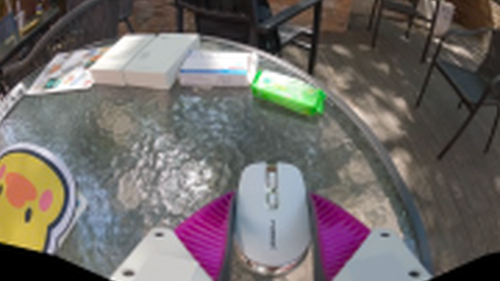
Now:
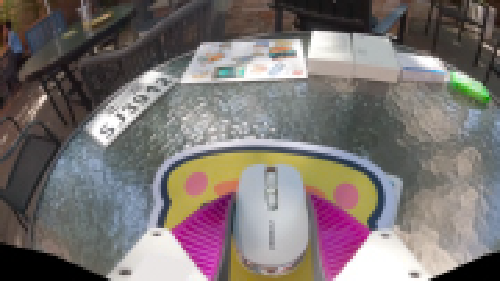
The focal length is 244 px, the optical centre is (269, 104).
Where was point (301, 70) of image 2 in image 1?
[90, 80]
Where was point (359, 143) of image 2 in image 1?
[79, 157]
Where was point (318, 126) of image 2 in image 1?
[64, 137]
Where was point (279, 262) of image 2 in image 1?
moved
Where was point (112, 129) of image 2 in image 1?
out of view
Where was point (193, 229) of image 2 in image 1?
on the gripper
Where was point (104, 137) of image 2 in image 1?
out of view
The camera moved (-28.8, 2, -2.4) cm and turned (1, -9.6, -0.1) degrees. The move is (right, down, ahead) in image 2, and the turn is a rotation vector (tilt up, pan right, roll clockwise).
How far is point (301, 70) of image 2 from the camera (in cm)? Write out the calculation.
In image 1: (90, 80)
Lens distortion: too large to triangulate
Depth by eye ≈ 39.4 cm
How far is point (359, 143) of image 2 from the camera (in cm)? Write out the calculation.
In image 1: (79, 157)
Lens distortion: too large to triangulate
Depth by eye ≈ 26.8 cm
